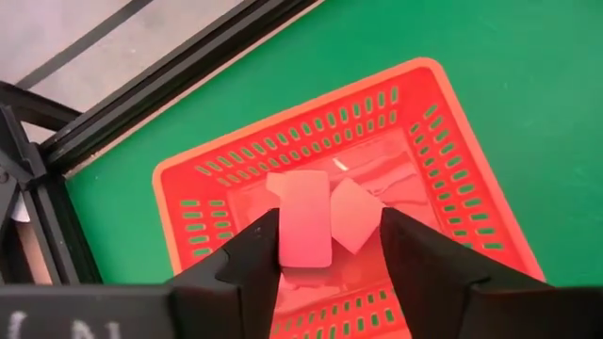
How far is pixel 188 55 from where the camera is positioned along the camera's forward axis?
221mm

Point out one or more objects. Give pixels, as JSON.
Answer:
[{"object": "pink bar", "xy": [301, 218]}]

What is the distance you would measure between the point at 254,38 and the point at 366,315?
197mm

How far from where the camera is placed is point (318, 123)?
0.529 feet

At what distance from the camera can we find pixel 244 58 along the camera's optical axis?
225 millimetres

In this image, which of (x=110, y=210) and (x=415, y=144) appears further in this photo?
(x=110, y=210)

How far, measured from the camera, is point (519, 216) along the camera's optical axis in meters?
0.17

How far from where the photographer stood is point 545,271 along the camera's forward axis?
0.17m

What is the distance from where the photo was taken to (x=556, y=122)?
0.583ft

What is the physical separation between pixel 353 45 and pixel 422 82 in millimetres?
79

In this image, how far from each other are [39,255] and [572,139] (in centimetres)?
36.7

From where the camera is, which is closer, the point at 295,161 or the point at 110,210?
the point at 295,161

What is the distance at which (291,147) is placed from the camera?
0.17 m

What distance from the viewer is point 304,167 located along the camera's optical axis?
0.20m

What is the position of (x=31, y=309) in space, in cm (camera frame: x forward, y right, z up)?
(3.5, -3.2, -1.6)

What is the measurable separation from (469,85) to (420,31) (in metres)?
0.05

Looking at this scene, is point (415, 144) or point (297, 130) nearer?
point (297, 130)

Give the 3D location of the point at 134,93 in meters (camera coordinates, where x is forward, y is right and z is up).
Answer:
(0.223, -0.125, 0.058)
